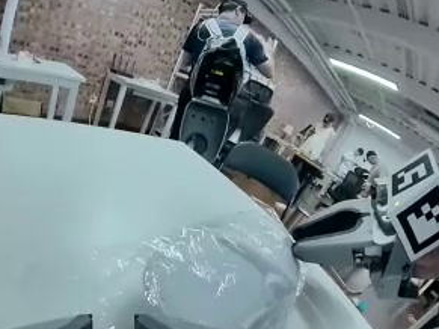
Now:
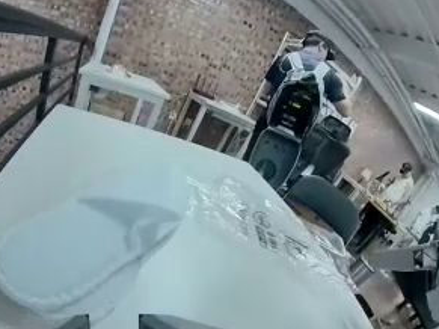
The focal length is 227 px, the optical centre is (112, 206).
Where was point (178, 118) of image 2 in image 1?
[99, 101]
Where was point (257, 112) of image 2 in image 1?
[178, 85]
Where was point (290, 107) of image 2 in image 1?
[213, 76]
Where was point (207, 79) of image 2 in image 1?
[123, 57]
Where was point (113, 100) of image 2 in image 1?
[28, 91]
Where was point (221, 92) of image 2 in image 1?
[139, 69]
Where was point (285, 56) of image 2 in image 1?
[202, 24]
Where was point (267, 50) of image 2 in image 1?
[182, 22]
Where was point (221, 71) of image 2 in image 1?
[137, 48]
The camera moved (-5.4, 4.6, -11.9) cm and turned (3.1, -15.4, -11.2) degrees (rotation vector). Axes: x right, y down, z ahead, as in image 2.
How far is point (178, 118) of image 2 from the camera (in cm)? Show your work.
Match in image 1: (99, 101)
Lens distortion: too large to triangulate
Depth by eye ~ 273.6 cm
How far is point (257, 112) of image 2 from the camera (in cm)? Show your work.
Match in image 1: (178, 85)
Lens distortion: too large to triangulate
Depth by eye ~ 260.4 cm
